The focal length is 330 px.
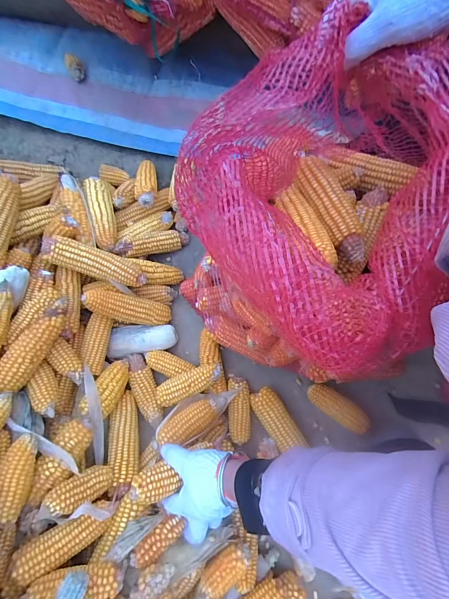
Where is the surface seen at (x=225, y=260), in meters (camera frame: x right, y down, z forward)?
(0.001, -0.054, 0.447)

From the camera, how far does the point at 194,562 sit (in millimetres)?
433

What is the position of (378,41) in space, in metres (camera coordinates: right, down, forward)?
(0.144, -0.241, 0.305)

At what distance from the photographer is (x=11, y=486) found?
0.392 m

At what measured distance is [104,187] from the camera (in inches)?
25.57

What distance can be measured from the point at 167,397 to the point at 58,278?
0.273 metres

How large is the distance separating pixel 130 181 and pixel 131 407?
44.6cm

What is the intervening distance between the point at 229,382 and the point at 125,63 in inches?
29.10

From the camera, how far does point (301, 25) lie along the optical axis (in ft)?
1.868

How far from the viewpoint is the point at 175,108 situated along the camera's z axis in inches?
29.76

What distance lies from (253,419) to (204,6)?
0.758 meters

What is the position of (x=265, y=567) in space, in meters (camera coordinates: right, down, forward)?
(0.062, 0.405, 0.492)

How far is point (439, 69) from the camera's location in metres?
0.291

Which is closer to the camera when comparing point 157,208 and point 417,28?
point 417,28

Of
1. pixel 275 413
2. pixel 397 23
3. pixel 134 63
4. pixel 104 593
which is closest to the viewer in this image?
pixel 397 23

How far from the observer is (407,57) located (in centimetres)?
31.2

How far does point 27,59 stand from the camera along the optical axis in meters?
0.698

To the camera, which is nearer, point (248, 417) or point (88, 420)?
point (88, 420)

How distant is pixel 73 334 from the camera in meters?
0.538

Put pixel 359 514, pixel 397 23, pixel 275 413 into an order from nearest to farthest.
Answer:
pixel 359 514 → pixel 397 23 → pixel 275 413

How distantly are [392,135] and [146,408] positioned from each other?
0.548 metres

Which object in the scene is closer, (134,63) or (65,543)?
(65,543)

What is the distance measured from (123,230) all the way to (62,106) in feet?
0.995
